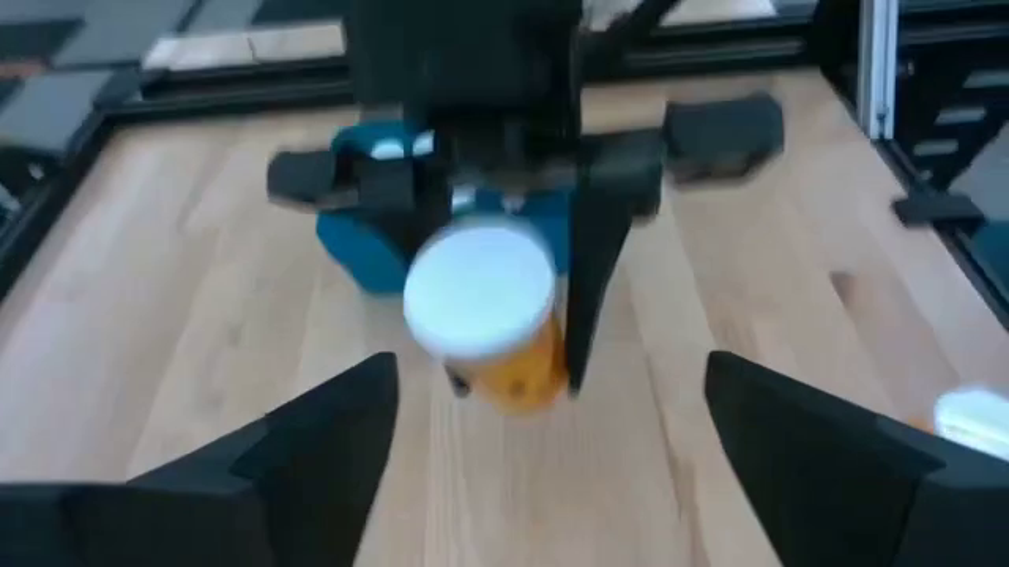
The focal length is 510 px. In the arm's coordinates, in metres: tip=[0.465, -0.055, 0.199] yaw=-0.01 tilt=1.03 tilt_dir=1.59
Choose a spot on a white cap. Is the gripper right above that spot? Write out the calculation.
White cap: at (481, 281)
Where the gripper would land: (553, 564)
Gap right in the picture ≈ -0.019 m
Gap up in the picture ≈ 0.041 m
Picture right, in the arm's axes = (cos(yaw), sin(yaw)) = (cos(-0.01), sin(-0.01)) = (1.000, -0.010)
Picture up, in the arm's axes = (-sin(yaw), cos(yaw)) = (0.010, 1.000)
Move = gap right × picture right + gap up × picture up = -0.019 × (1.000, -0.010) + 0.041 × (0.010, 1.000) = (-0.019, 0.041) m
Goal = tip + move = (0.465, -0.055) + (-0.019, 0.041) = (0.446, -0.014) m
Distance to move = √((-0.019)² + 0.041²) = 0.045 m
Lined up (within 0.02 m)? 0.045 ≥ 0.02, so no
